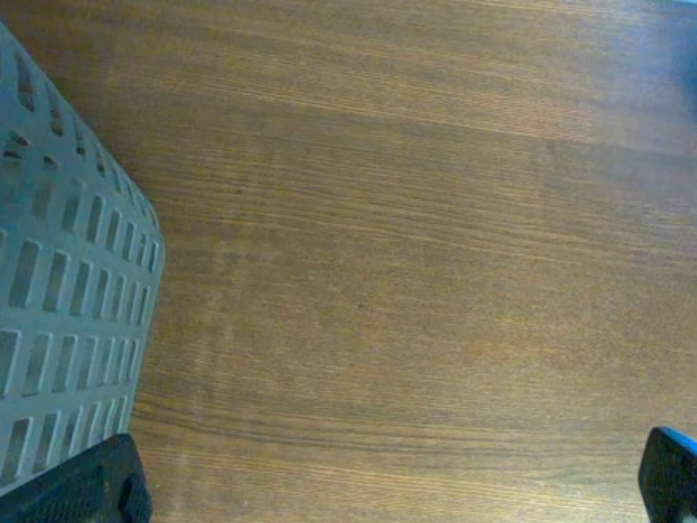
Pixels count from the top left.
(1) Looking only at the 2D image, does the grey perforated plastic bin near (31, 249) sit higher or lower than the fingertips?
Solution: higher
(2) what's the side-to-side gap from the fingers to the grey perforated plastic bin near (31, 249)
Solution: left: 6.0 inches
